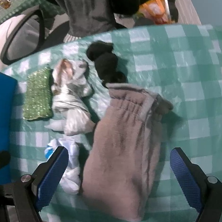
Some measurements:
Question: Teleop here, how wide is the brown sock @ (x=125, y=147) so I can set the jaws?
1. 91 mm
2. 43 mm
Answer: 1

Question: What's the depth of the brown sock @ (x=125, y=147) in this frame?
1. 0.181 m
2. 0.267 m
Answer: 1

